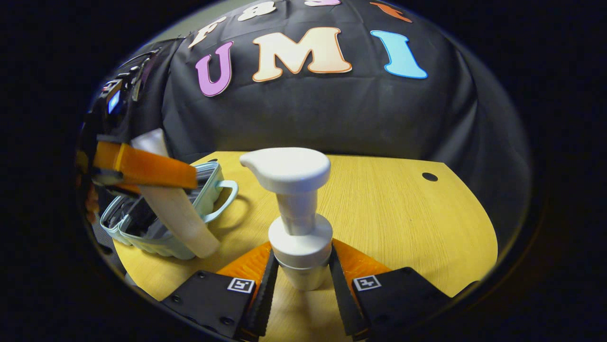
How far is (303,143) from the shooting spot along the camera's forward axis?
1.900 ft

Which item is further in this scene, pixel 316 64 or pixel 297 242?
pixel 316 64

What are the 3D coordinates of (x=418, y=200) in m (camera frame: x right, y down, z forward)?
(0.264, 0.064, 0.273)

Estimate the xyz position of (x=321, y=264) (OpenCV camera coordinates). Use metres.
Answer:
(0.013, 0.078, 0.098)

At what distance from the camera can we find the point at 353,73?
0.38 meters

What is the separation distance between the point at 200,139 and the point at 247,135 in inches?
13.87

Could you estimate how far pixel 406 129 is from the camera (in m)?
0.43

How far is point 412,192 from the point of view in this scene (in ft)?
0.99

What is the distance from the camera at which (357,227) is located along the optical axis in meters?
0.24

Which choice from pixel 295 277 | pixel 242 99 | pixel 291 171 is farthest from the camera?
pixel 242 99

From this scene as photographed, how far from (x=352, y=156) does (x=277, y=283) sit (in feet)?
1.67

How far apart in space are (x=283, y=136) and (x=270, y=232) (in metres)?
0.54

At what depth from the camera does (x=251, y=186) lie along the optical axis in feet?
1.36

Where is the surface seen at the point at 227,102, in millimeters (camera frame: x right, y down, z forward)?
(-348, -375, 550)

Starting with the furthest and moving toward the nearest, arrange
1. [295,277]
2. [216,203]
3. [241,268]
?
[216,203] > [295,277] > [241,268]

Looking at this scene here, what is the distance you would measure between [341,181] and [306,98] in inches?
13.82

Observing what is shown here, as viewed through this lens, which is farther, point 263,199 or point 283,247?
point 263,199

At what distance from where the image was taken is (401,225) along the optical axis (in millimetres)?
224

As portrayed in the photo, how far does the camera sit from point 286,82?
1.494 feet

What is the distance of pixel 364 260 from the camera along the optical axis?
93mm

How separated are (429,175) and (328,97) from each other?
1.458 ft

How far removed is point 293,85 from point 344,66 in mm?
202
